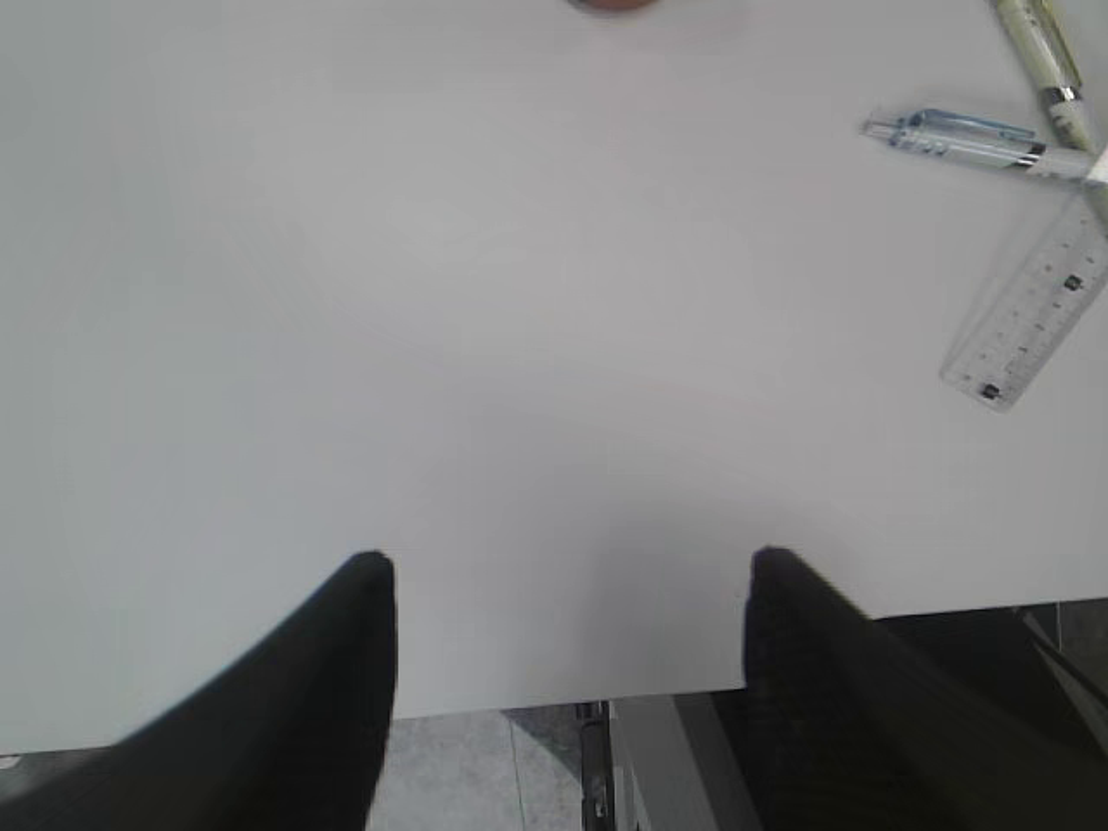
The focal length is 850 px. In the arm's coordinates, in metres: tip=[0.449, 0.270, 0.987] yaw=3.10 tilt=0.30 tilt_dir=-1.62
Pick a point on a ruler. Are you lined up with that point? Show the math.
Ruler: at (1034, 315)
Spot straight below the gripper: (562, 427)
Gap right in the picture ≈ 0.182 m
Gap up in the picture ≈ 0.046 m
Picture right, in the arm's axes = (cos(yaw), sin(yaw)) = (cos(3.10), sin(3.10)) = (-0.999, 0.042)
Picture up, in the arm's axes = (-sin(yaw), cos(yaw)) = (-0.042, -0.999)
Move = gap right * picture right + gap up * picture up = 0.182 * (-0.999, 0.042) + 0.046 * (-0.042, -0.999) = (-0.184, -0.038) m
New position = tip + move = (0.449, 0.270) + (-0.184, -0.038) = (0.265, 0.232) m
Length of the move = sqrt((-0.184)^2 + (-0.038)^2) = 0.188 m
Lined up (within 0.02 m)? 0.188 >= 0.02, so no
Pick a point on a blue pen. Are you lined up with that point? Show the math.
Blue pen: at (970, 141)
Spot straight below the gripper: (562, 427)
Gap right in the picture ≈ 0.153 m
Gap up in the picture ≈ 0.111 m
Picture right, in the arm's axes = (cos(yaw), sin(yaw)) = (cos(3.10), sin(3.10)) = (-0.999, 0.042)
Picture up, in the arm's axes = (-sin(yaw), cos(yaw)) = (-0.042, -0.999)
Move = gap right * picture right + gap up * picture up = 0.153 * (-0.999, 0.042) + 0.111 * (-0.042, -0.999) = (-0.158, -0.104) m
New position = tip + move = (0.449, 0.270) + (-0.158, -0.104) = (0.291, 0.166) m
Length of the move = sqrt((-0.158)^2 + (-0.104)^2) = 0.189 m
Lined up (within 0.02 m)? 0.189 >= 0.02, so no
